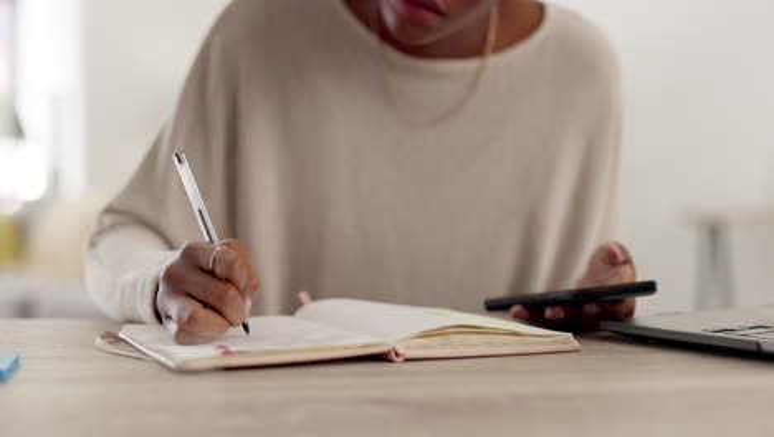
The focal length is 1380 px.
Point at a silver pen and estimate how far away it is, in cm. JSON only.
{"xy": [199, 207], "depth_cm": 102.5}
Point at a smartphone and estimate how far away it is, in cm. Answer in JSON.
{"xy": [576, 295], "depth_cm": 107.7}
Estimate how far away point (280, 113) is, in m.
1.574
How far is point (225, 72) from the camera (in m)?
1.548
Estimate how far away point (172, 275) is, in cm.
100.1
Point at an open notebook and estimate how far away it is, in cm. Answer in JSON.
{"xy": [351, 336], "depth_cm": 95.0}
